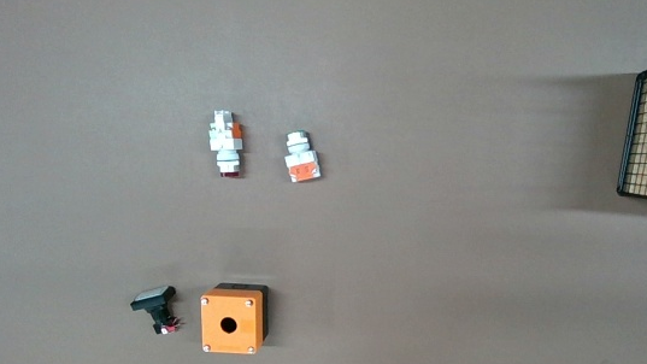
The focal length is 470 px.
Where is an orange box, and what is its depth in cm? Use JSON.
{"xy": [234, 309], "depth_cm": 60.0}
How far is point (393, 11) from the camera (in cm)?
58.9
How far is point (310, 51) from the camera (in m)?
0.600
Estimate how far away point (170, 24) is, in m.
0.596
